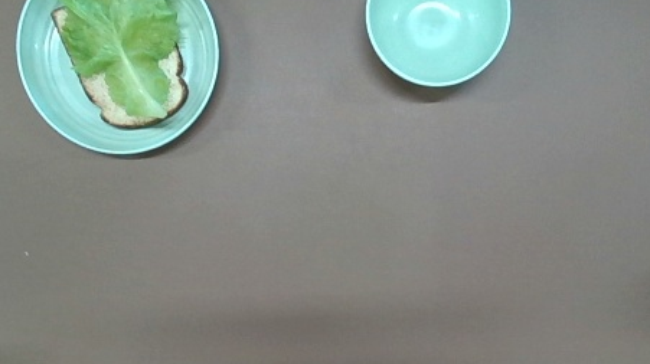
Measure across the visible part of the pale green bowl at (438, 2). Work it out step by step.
Physical size ~ 13.5 cm
Opposite edges: (366, 12), (510, 12)
Size in pixels = 510 - 366 = 144 px
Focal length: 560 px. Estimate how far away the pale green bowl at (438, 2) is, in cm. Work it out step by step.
Depth = focal length * physical size / size in pixels = 560 * 13.5 / 144 = 52.5 cm
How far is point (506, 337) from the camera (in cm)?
60.7
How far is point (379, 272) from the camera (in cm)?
59.8
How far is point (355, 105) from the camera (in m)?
0.580
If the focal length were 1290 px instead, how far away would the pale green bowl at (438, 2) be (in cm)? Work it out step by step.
Depth = focal length * physical size / size in pixels = 1290 * 13.5 / 144 = 120.9 cm
